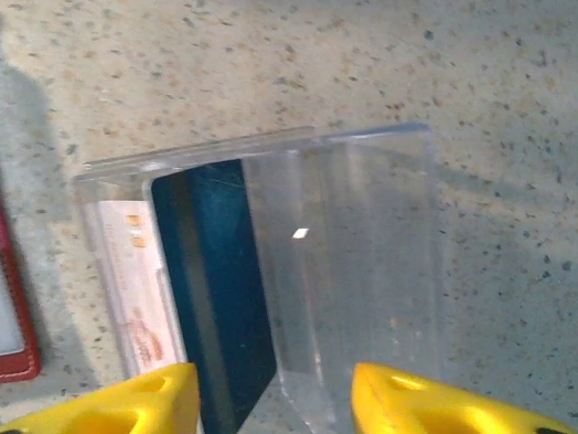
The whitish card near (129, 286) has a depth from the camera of 16.2 centimetres.
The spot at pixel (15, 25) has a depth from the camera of 15.7 centimetres.
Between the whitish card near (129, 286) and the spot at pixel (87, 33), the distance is 9.6 centimetres.
